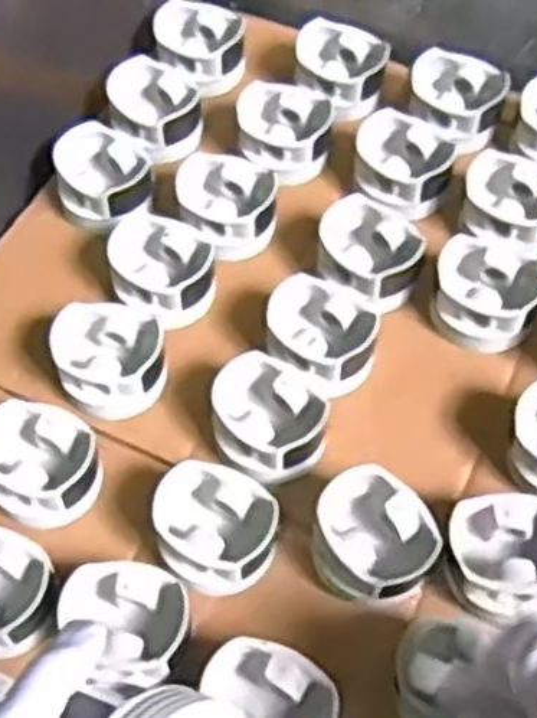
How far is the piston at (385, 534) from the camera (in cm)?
64.6
